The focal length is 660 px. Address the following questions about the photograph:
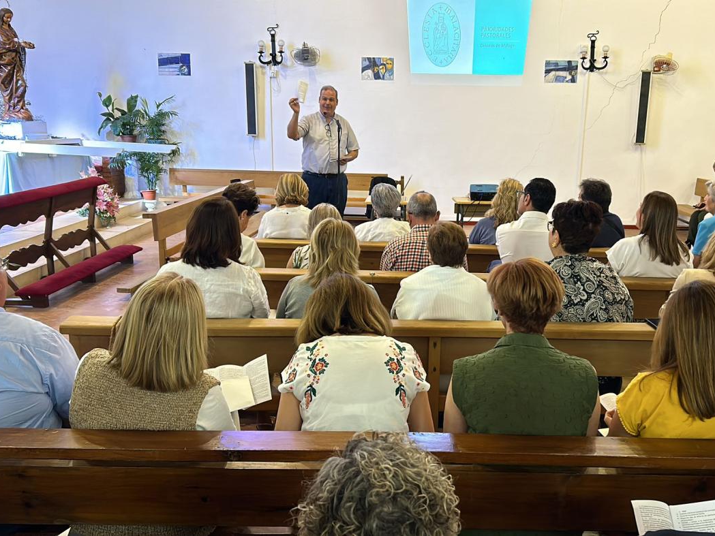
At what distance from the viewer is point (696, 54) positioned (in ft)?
26.8

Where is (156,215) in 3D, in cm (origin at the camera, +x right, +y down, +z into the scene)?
(-141, -37, 477)

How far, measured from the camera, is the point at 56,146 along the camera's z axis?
22.7ft

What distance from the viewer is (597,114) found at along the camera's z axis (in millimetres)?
8460

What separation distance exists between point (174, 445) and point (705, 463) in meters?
1.18

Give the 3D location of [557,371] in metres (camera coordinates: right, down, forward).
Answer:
(0.53, 0.27, 1.70)

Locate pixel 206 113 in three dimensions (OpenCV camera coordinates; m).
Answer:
(-1.99, -2.04, 8.87)

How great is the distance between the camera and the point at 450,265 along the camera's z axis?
2.83 m

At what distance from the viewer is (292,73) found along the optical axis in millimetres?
8605

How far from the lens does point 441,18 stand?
8.29 meters

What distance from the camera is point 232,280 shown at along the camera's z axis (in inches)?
112

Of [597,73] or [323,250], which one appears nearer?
[323,250]

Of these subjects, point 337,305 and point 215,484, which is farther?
point 337,305

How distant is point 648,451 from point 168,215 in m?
4.15

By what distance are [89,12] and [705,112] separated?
8.10 meters

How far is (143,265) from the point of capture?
6.15 metres

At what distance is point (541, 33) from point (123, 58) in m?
5.42

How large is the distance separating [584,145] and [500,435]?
778 centimetres

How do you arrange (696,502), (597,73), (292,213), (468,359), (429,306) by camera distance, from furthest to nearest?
(597,73) > (292,213) > (429,306) > (468,359) > (696,502)

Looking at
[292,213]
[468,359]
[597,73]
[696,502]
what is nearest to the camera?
[696,502]

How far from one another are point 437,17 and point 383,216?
4.89 metres

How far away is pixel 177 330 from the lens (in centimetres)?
169

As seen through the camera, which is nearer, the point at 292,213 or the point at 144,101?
the point at 292,213
